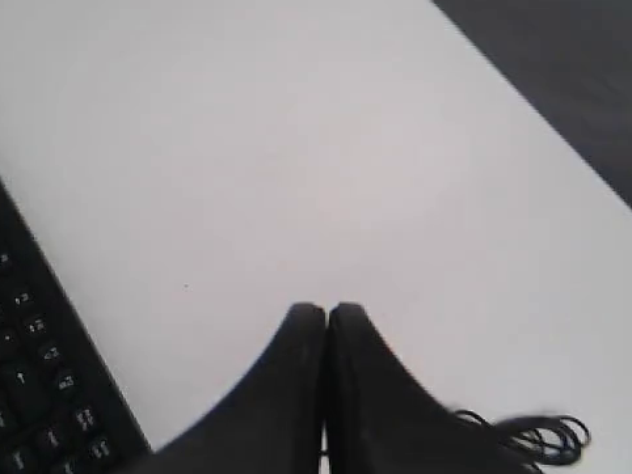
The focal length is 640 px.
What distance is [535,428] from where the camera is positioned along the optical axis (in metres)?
0.41

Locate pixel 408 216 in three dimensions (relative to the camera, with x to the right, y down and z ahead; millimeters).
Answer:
(65, -14, 455)

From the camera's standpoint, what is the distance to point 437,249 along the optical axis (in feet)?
1.47

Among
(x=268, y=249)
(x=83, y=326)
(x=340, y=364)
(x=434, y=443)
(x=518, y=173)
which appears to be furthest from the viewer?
(x=518, y=173)

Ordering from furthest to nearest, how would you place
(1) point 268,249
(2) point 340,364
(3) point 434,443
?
1. (1) point 268,249
2. (2) point 340,364
3. (3) point 434,443

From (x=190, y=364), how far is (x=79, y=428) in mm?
71

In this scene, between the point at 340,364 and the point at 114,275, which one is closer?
the point at 340,364

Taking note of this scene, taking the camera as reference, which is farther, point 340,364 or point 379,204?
point 379,204

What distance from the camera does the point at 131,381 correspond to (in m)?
0.40

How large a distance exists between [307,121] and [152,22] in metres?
0.14

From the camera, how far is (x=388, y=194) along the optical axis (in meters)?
0.46

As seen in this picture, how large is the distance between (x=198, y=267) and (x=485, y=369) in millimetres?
197

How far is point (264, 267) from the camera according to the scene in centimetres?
42.9

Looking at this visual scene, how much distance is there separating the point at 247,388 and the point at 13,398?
32.7cm

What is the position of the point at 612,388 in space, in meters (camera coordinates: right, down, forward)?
(0.193, 0.098, 0.429)

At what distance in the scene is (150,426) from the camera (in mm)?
388

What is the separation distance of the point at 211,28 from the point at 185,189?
138 mm

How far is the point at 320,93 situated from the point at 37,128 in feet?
0.66

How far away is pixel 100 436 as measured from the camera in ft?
1.19

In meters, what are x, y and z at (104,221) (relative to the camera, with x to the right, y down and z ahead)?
(-0.139, -0.010, 0.427)

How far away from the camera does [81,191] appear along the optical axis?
433 mm

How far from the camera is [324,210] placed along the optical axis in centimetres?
44.9

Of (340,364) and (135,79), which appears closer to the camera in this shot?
(340,364)
